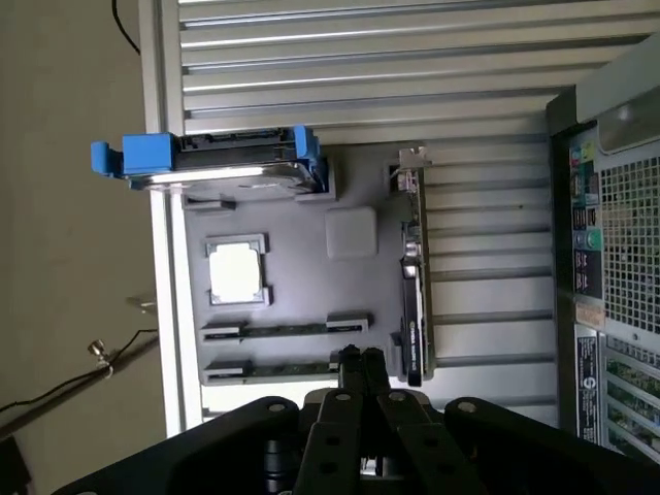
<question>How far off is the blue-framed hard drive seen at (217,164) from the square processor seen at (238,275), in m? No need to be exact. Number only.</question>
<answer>0.15</answer>
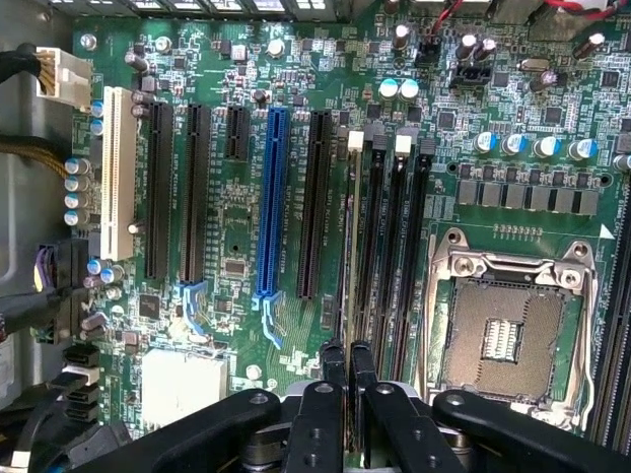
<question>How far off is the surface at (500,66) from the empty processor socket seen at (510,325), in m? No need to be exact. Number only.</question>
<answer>0.12</answer>
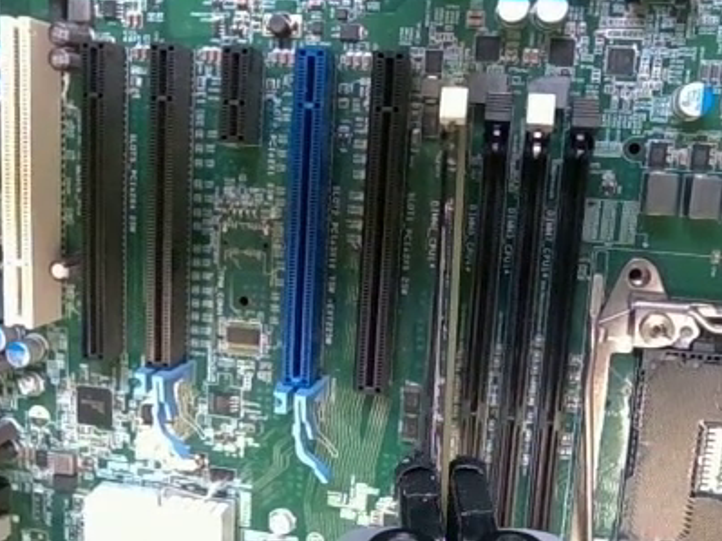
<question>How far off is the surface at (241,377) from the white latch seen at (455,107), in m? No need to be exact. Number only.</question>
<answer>0.10</answer>
